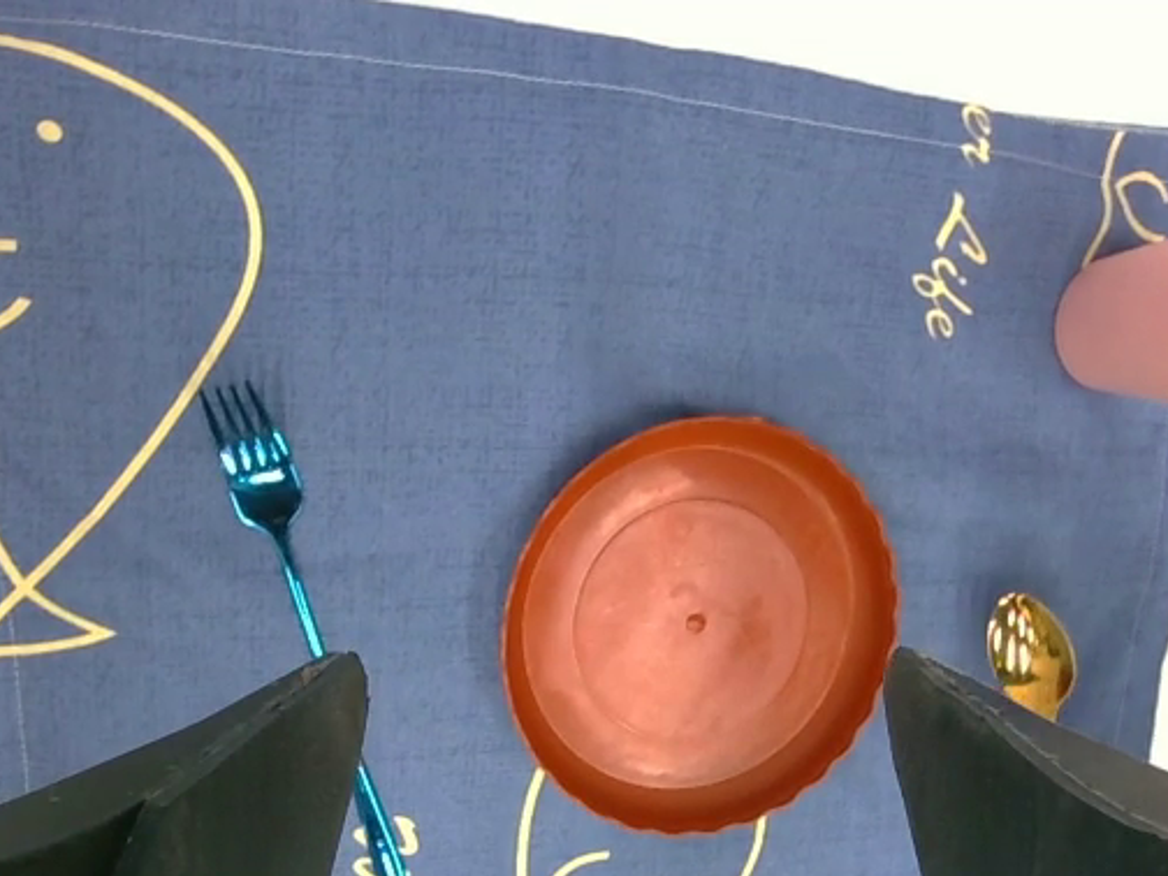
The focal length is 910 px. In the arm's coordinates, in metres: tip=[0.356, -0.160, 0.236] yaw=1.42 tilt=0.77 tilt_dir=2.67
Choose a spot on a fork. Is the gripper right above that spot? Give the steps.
Fork: pixel (263, 476)
Going straight down, the gripper lands at: (467, 527)
Gap right in the image ≈ -0.074 m
Gap up in the image ≈ 0.021 m
Image right, in the arm's axes = (cos(yaw), sin(yaw)) = (cos(1.42), sin(1.42)) = (0.150, 0.989)
Image up, in the arm's axes = (-sin(yaw), cos(yaw)) = (-0.989, 0.150)
Move = gap right × image right + gap up × image up = -0.074 × (0.150, 0.989) + 0.021 × (-0.989, 0.150) = (-0.032, -0.070) m
Target = tip + move = (0.356, -0.160) + (-0.032, -0.070) = (0.324, -0.230) m
Length of the move = √((-0.032)² + (-0.070)²) = 0.077 m
Lined up (within 0.02 m)? 0.077 ≥ 0.02, so no
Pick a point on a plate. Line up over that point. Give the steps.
Plate: pixel (701, 624)
Going straight down, the gripper lands at: (467, 527)
Gap right in the image ≈ 0.097 m
Gap up in the image ≈ -0.046 m
Image right, in the arm's axes = (cos(yaw), sin(yaw)) = (cos(1.42), sin(1.42)) = (0.150, 0.989)
Image up, in the arm's axes = (-sin(yaw), cos(yaw)) = (-0.989, 0.150)
Move = gap right × image right + gap up × image up = 0.097 × (0.150, 0.989) + (-0.046) × (-0.989, 0.150) = (0.060, 0.089) m
Target = tip + move = (0.356, -0.160) + (0.060, 0.089) = (0.416, -0.071) m
Length of the move = √(0.060² + 0.089²) = 0.107 m
Lined up before moving (within 0.02 m)? 0.107 ≥ 0.02, so no
